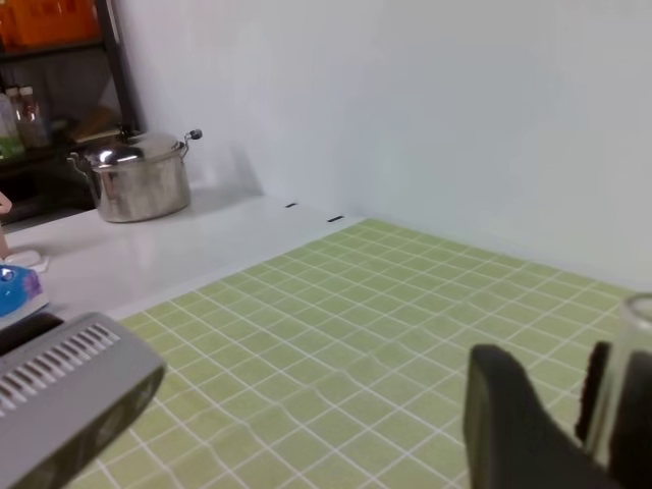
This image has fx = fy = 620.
[request] How much distance separates the camera from the spot at pixel (531, 290)? Report lengths in cm.
[reply] 77.3 cm
[request] Of the spot at pixel (199, 80) and the spot at pixel (462, 295), which lies nearer to the camera?
[reply] the spot at pixel (462, 295)
[request] Give the depth of the spot at pixel (608, 215) relative to the camera. Report lengths in cm.
[reply] 74.9 cm
[request] What's the distance to the spot at pixel (318, 376) from the camera position? Report lengths in cm.
[reply] 64.9 cm
